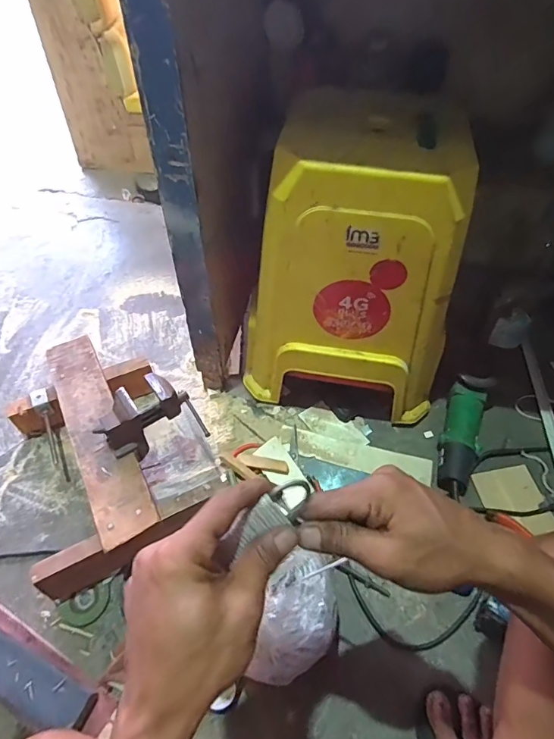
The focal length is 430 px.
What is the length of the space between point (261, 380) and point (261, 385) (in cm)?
1.1

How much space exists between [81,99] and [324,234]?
132.4 cm

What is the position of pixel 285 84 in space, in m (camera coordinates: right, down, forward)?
(0.016, -0.524, 0.772)

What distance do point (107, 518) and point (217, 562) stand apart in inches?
16.05

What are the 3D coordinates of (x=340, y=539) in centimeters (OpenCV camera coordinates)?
(4.4, 11.6, 30.3)

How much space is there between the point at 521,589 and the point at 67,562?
56.0 cm

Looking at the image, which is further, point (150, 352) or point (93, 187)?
point (93, 187)

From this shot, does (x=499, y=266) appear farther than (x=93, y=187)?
No

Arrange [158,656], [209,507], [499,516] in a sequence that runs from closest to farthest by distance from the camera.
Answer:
1. [158,656]
2. [209,507]
3. [499,516]

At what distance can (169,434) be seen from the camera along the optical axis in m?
0.837

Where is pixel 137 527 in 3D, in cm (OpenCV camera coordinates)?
(-19.1, 21.6, 61.7)

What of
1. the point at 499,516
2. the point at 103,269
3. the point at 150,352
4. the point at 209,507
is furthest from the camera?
the point at 103,269

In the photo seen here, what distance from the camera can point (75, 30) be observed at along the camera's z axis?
127.5 centimetres

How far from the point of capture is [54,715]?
1.836 ft

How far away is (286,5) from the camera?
67.4 centimetres

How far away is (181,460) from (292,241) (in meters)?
0.447

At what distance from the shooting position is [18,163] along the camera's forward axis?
1.628 m

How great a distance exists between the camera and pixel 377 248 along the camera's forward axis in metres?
0.583

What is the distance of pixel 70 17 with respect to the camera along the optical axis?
1.247 m

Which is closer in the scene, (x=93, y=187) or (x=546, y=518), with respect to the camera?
(x=546, y=518)

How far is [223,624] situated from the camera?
0.251m

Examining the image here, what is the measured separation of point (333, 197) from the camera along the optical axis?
0.544 m

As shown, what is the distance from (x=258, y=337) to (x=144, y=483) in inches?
12.21
